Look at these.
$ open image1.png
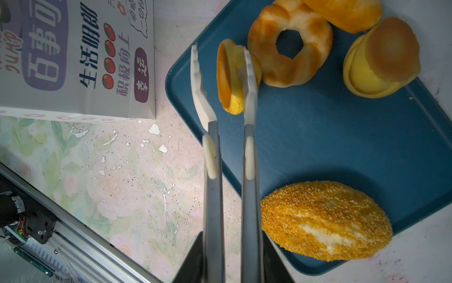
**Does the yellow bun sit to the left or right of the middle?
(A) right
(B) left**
(A)

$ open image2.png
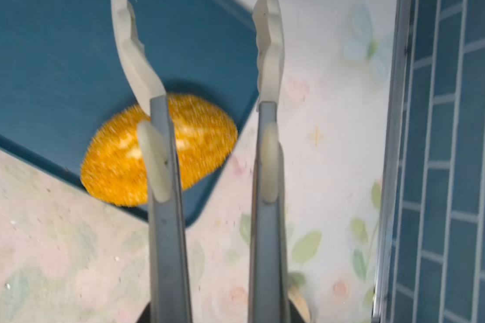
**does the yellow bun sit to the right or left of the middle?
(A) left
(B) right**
(A)

